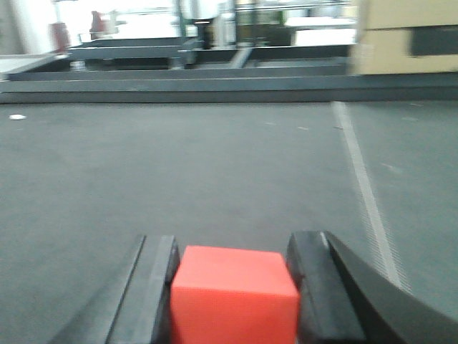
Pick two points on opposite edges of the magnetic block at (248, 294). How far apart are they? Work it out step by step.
True span ≈ 3.3 cm
Edge pixels: (170, 294), (299, 294)
Span in the image = 299 − 170 = 129 px
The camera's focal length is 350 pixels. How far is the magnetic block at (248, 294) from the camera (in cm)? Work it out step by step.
Depth = focal length × true span / span in the image = 350 × 3.3 / 129 = 9.0 cm
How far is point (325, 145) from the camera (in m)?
0.811
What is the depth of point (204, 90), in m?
1.113
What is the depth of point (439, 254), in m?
0.493
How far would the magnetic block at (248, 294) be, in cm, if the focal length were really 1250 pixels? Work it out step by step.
Depth = focal length × true span / span in the image = 1250 × 3.3 / 129 = 32.0 cm
